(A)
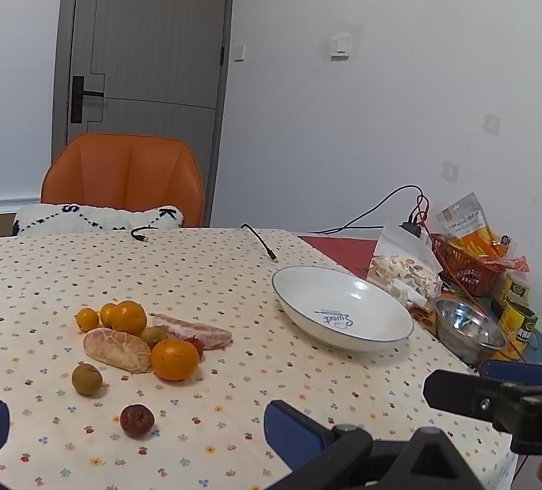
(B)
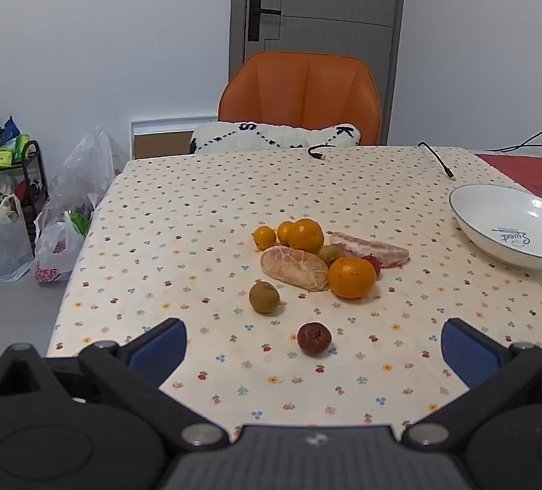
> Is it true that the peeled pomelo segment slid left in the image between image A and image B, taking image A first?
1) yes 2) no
2
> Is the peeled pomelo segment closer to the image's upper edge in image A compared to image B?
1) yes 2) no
2
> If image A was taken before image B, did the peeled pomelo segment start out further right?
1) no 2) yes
1
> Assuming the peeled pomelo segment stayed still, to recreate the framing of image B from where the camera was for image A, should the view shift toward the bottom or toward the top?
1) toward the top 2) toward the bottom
2
